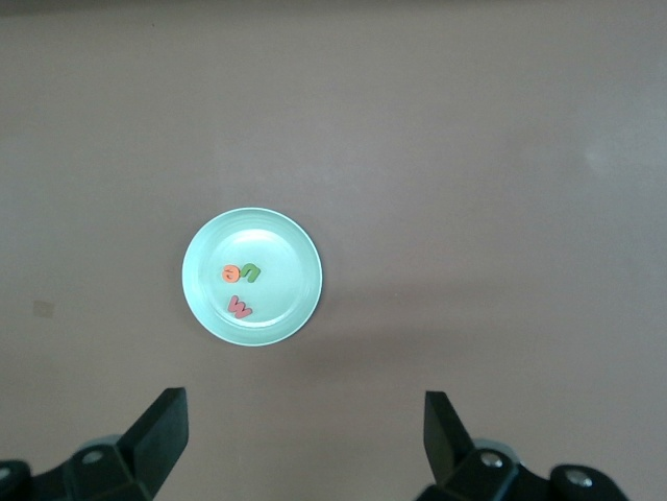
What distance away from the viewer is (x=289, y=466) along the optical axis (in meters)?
0.614

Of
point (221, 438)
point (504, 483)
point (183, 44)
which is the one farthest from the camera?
point (221, 438)

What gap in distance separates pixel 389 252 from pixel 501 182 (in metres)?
0.193

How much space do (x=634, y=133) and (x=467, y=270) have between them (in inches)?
12.43

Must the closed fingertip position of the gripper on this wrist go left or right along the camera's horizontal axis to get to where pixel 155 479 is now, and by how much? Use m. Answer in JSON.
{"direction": "left", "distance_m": 0.045}

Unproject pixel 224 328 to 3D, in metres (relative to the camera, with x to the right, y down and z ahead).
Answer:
(-0.162, 0.110, 0.585)

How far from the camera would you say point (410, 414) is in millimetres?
608

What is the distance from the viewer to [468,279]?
1.953 ft

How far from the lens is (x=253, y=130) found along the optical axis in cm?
58.2

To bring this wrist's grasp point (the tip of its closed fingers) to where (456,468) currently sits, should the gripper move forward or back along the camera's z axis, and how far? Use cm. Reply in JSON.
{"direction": "back", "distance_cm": 5.5}

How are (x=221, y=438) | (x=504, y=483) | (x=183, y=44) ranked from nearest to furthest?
(x=504, y=483) → (x=183, y=44) → (x=221, y=438)

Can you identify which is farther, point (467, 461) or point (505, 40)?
point (505, 40)

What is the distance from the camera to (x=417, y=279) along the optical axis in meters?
0.595

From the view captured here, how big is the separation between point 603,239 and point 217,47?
0.631m

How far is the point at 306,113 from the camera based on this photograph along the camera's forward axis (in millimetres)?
581

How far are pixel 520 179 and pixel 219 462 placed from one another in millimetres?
622

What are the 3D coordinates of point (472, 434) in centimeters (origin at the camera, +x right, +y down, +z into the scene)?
(20.7, 27.7, 60.8)

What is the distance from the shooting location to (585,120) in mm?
583

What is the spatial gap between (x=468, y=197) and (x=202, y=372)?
0.472m

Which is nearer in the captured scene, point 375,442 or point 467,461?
point 467,461

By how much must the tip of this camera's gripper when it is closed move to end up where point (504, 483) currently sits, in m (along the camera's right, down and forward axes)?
(0.051, -0.004, -0.068)

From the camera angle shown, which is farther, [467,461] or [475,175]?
[475,175]

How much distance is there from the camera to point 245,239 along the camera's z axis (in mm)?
589

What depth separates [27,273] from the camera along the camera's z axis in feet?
1.948

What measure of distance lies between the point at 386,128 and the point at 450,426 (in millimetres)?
517

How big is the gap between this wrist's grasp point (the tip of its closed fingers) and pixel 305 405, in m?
0.477

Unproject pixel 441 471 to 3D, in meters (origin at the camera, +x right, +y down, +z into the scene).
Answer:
(0.032, 0.068, 0.124)
